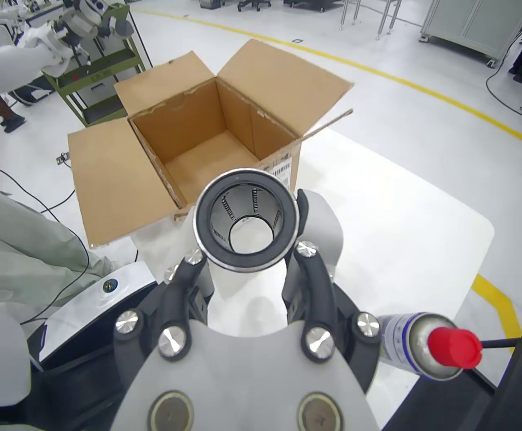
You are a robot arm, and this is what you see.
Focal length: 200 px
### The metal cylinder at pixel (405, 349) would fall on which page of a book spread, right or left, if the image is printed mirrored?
left

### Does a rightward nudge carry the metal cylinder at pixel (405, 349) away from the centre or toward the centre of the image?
away from the centre

